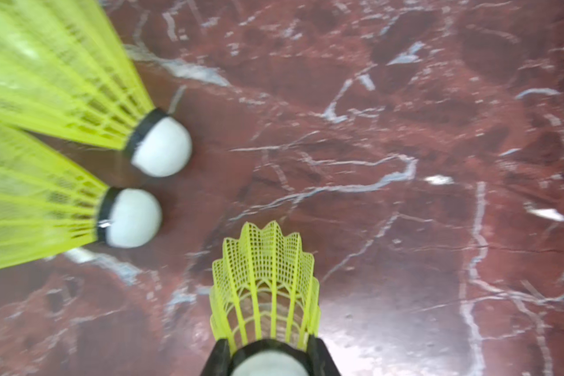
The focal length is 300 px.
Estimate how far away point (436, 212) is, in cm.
14.1
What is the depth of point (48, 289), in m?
0.161
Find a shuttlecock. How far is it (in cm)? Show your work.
Position in the image: (10, 206)
Endpoints: (14, 129), (37, 258)
Size in the image = √((37 − 14)² + (258 − 129)²) = 131 px
True size ≈ 5.4 cm
Depth = focal length × true size ÷ size in the image = 300 × 5.4 ÷ 131 = 12.4 cm
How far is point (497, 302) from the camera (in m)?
0.138
